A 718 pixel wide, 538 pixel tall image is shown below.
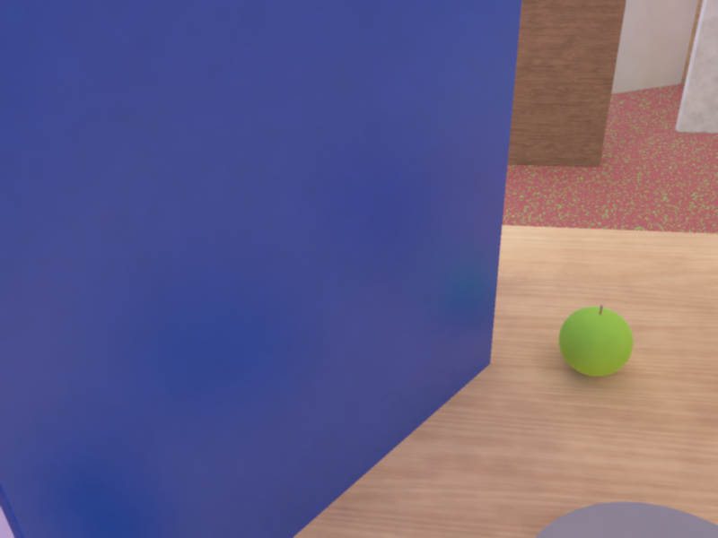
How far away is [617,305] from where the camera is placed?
0.764 metres

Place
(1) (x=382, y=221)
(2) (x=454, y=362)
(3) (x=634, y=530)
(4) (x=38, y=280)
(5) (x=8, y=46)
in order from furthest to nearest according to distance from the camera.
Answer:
(2) (x=454, y=362) > (3) (x=634, y=530) > (1) (x=382, y=221) > (4) (x=38, y=280) > (5) (x=8, y=46)

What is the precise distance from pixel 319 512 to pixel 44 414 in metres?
0.272

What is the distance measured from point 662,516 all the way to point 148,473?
361 millimetres

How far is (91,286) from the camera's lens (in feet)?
1.058

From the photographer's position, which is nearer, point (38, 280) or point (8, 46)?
point (8, 46)

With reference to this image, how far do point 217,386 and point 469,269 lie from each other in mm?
261

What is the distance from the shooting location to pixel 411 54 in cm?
43.7

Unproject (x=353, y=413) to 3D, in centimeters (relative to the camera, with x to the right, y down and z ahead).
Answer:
(-0.4, 10.8, 52.9)

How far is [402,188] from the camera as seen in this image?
1.570 feet

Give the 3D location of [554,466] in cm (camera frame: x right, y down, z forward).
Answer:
(15.9, 16.1, 57.6)

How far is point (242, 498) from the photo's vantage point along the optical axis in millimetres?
462

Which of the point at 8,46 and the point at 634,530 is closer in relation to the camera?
the point at 8,46

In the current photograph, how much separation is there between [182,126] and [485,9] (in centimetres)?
25.0

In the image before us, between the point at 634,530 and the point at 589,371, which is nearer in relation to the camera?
the point at 634,530

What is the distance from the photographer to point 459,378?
647 mm

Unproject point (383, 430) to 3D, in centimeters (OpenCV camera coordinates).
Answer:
(2.0, 13.1, 57.4)

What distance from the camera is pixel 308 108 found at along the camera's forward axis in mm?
387

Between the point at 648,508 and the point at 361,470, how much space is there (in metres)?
0.216

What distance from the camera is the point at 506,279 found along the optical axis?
81.4cm

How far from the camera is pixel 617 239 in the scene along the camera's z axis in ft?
2.898

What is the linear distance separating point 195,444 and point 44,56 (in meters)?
0.232

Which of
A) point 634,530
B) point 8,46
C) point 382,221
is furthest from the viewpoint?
point 634,530
